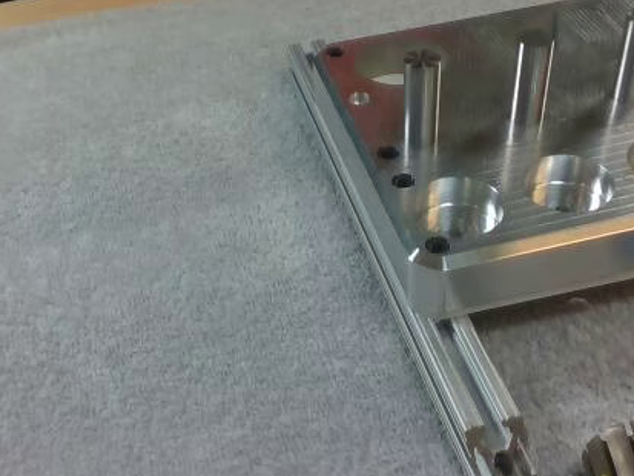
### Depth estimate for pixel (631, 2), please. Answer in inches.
20.1 in from the camera.

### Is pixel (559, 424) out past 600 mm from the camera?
no

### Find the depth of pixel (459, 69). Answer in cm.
I'd say 47.1 cm.

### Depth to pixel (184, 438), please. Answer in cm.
37.7 cm from the camera.

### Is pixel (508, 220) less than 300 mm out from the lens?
no

